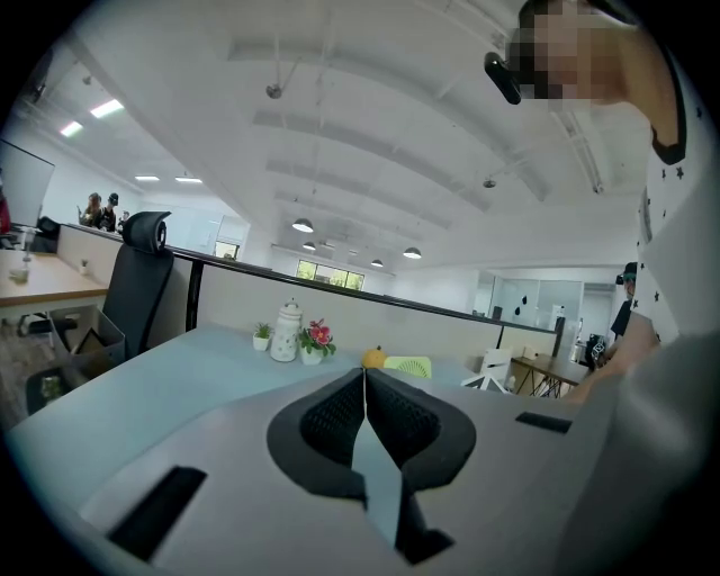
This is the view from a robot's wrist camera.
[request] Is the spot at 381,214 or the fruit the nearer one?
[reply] The fruit
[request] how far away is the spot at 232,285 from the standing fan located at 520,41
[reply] Standing fan not found
